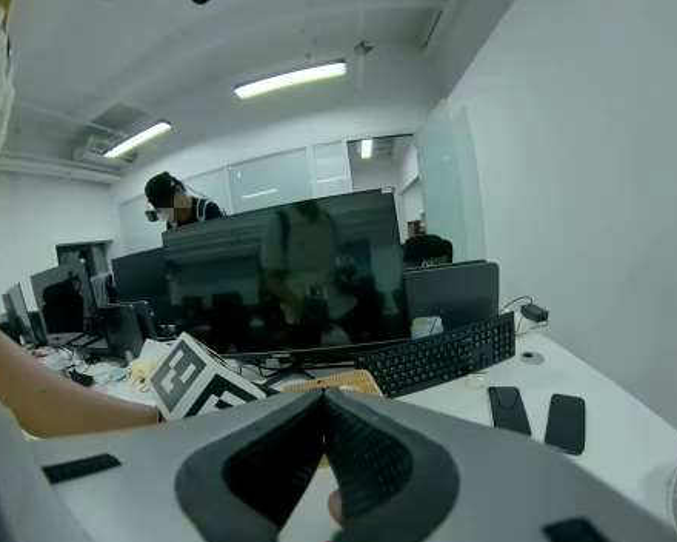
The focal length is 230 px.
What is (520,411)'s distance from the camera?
338mm

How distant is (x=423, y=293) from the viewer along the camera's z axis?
0.595m

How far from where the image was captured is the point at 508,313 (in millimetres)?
525

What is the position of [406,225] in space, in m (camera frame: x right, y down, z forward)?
(0.969, -0.641, 3.186)

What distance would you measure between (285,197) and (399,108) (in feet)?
6.166

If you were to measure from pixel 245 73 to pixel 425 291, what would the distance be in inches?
142.80

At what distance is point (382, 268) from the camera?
0.508 meters

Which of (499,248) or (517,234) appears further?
(499,248)

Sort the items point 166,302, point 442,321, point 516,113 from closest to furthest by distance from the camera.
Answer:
point 442,321 → point 166,302 → point 516,113

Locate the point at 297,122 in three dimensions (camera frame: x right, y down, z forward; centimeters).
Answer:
(-50.9, -191.0, 265.3)

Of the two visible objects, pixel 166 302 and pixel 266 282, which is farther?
pixel 166 302

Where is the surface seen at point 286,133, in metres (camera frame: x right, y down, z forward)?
(-0.650, -1.776, 2.684)

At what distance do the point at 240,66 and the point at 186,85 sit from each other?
2.631 feet

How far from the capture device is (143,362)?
621 mm

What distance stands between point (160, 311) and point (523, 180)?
7.567 ft

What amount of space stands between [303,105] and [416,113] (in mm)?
1448

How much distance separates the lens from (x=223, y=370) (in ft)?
0.543

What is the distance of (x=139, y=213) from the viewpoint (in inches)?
115.01

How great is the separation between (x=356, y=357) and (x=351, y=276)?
17.6cm

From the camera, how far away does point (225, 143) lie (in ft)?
8.893

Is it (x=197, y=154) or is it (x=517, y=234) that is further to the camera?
(x=197, y=154)

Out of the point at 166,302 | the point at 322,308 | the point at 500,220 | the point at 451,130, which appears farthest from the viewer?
the point at 451,130

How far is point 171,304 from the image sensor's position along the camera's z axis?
0.544 m
